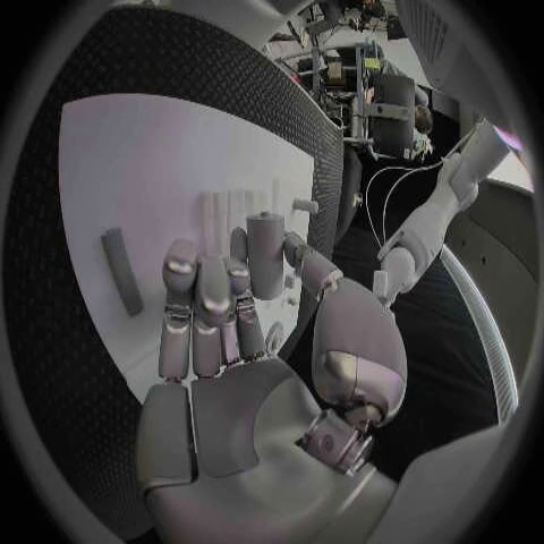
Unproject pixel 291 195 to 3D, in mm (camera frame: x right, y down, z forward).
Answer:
(41, -106, 250)

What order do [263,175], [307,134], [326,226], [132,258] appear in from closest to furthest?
[132,258] < [263,175] < [307,134] < [326,226]

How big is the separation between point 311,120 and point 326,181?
18.0cm

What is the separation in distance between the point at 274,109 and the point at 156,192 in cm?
18.4

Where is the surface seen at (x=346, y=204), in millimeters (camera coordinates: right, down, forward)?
(724, -498, 1256)

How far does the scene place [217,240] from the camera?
15.0cm

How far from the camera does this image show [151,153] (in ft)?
0.26

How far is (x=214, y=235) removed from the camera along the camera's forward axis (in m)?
0.15

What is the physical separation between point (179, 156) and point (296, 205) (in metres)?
0.19

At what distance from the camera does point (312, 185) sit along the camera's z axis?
318 millimetres

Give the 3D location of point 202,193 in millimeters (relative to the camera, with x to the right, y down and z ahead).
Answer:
(-60, -57, 123)

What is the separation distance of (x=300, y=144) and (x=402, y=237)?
30.1 cm

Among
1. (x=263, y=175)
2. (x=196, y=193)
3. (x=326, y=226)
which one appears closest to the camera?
(x=196, y=193)

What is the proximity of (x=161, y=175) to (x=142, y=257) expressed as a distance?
0.05 metres

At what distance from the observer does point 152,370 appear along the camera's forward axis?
111 mm

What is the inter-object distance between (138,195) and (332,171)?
528mm

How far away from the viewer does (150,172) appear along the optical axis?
0.08m

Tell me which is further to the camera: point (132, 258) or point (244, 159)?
point (244, 159)

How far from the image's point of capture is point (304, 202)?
9.32 inches

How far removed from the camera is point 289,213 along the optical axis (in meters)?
0.26

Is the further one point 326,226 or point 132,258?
point 326,226

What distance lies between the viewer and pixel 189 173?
0.11 m
